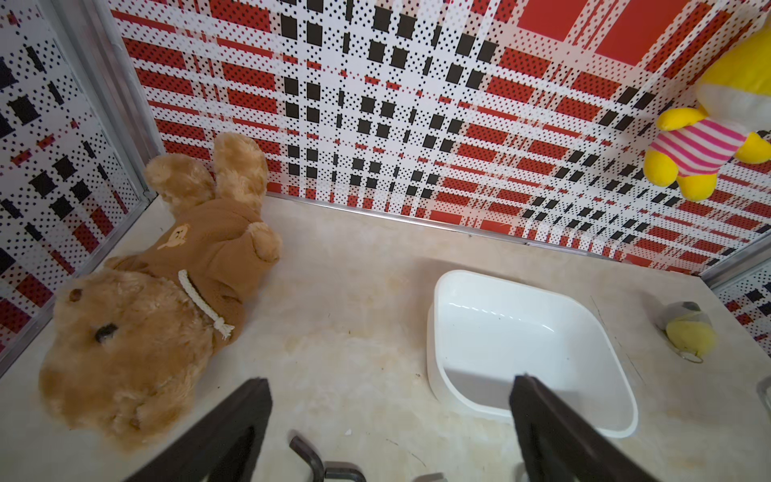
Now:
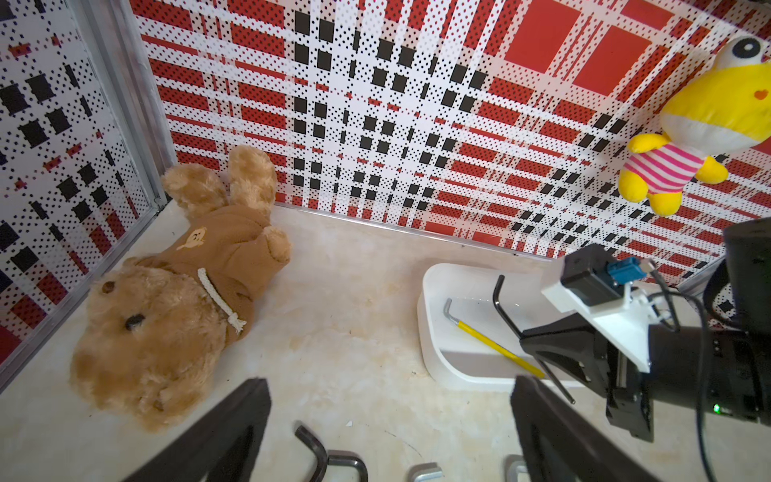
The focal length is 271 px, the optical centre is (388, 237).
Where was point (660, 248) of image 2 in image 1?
[684, 234]
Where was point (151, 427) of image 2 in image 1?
[127, 447]
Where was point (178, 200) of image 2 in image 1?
[162, 194]
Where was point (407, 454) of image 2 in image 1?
[410, 464]
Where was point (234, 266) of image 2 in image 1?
[218, 267]
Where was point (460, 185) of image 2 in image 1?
[467, 170]
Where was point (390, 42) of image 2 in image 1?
[388, 10]
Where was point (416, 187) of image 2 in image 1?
[419, 173]
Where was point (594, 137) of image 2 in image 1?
[617, 114]
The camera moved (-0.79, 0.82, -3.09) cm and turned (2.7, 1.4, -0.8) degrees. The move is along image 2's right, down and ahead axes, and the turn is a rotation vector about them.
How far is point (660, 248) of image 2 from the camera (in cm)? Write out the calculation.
In image 1: (684, 234)
Lens distortion: small
Without the rotation = (684, 234) rotated by (-2.7, -1.4, 0.8) degrees = (670, 251)
Parallax in x = 670 − 660 = 10 px
Pixels from centre = 670 − 388 = 282 px
Depth = (focal length × move right − pixels from centre × move ahead) / parallax = (271 × (-0.79) − 282 × (-3.09)) / 10 = (-214.09 − (-871.38)) / 10 = 657.29 / 10 = 65.7 cm
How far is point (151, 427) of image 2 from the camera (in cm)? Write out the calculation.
In image 1: (127, 447)
Lens distortion: small, but non-square pixels can throw off triangulation
Depth ≈ 22.2 cm
